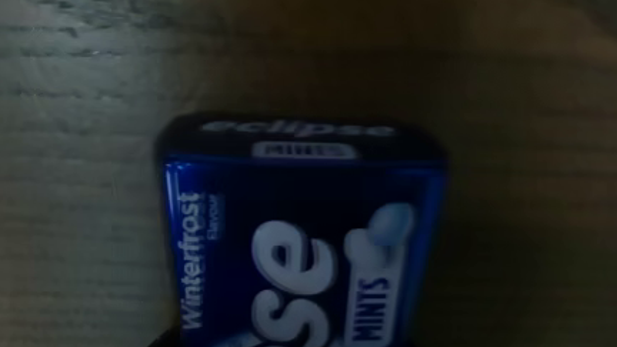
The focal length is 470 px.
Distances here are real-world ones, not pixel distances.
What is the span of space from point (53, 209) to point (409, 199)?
0.209 feet

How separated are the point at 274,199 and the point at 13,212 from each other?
0.054 metres

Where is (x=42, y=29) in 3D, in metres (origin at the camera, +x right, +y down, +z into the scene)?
(-0.042, -0.023, 0.073)

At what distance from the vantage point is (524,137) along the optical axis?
8.4 centimetres

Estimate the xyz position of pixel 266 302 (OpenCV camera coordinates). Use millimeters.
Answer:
(-6, 18, 66)

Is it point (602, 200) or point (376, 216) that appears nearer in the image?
point (376, 216)

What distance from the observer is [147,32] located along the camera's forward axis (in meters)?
0.074

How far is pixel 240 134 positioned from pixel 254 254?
0.018 meters

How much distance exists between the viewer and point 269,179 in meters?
0.061

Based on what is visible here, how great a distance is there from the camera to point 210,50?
0.076 meters

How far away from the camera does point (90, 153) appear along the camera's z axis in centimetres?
8.1

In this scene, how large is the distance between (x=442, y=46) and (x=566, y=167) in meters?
0.033

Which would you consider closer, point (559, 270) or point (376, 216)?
point (376, 216)

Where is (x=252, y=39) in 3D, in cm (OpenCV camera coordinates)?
(-0.9, -2.2, 7.6)

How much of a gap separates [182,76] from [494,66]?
0.052 meters

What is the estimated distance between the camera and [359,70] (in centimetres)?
7.9

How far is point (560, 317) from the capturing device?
98 mm

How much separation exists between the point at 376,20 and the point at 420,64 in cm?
1.0

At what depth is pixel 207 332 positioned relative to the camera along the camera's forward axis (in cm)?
6.7

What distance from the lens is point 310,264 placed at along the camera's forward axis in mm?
64
